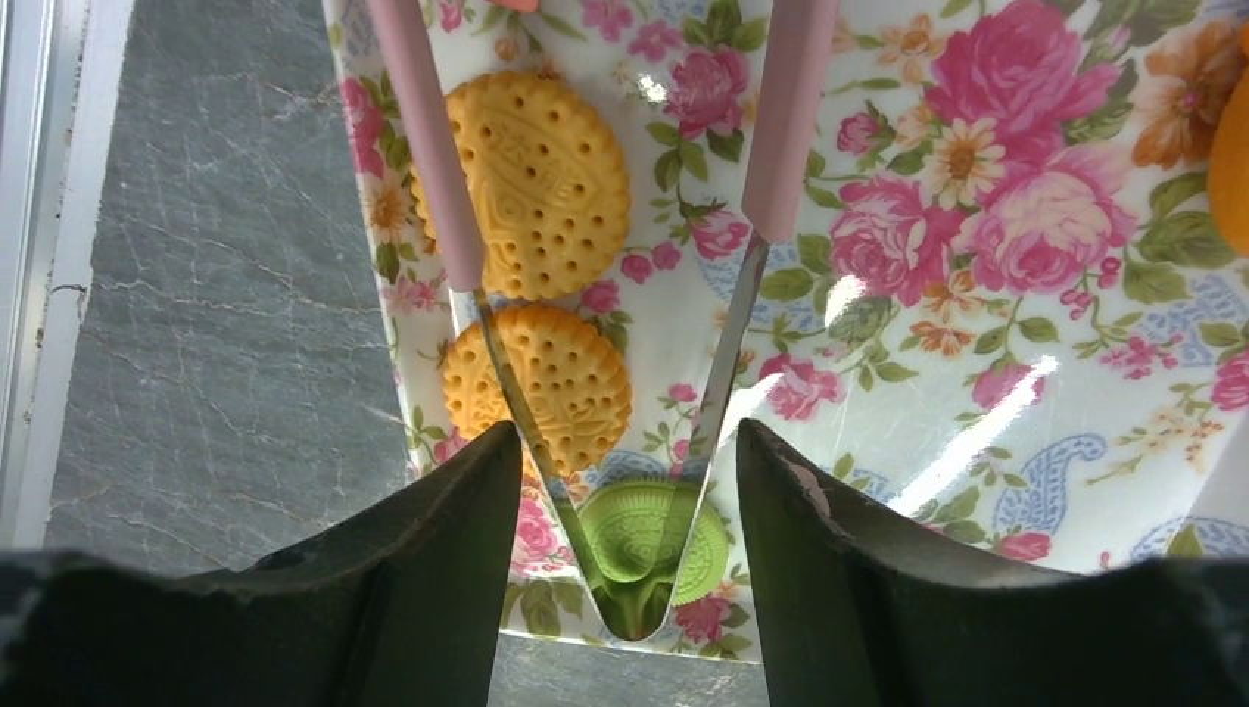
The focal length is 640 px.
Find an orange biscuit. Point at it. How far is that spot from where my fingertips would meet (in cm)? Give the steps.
Where the fingertips would meet: at (625, 435), depth ≈ 14.9 cm
Orange biscuit: at (539, 148), depth ≈ 12.8 cm
Forward = object depth - fingertip depth = 12.8 - 14.9 = -2.1 cm
Right of the fingertips ≈ -1.7 cm
Down from the fingertips ≈ -6.0 cm
Total distance = sqrt(forward^2 + right^2 + down^2) = sqrt((-2.1)^2 + (-1.7)^2 + (-6.0)^2) = 6.6 cm
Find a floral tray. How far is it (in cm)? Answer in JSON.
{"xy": [994, 354], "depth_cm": 14.8}
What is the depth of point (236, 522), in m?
0.216
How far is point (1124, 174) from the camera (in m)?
0.126
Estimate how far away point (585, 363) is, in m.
0.151
